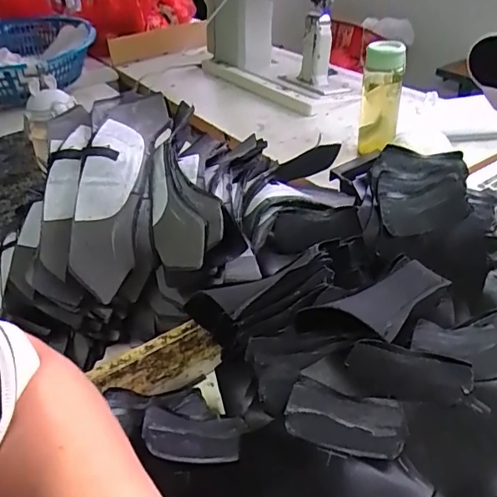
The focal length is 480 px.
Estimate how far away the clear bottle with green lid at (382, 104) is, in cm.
99.1
